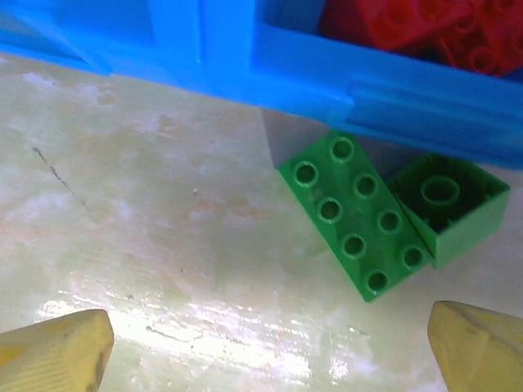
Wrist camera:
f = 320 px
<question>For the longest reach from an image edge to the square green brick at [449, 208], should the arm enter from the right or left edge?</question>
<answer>Left.</answer>
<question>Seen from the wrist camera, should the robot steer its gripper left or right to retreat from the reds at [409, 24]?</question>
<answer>Left.</answer>
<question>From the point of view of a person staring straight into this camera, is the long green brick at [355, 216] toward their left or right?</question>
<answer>Left.</answer>
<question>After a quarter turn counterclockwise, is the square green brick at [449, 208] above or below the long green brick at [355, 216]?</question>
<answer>Above.</answer>
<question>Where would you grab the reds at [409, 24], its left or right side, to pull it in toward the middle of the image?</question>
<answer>Left.</answer>
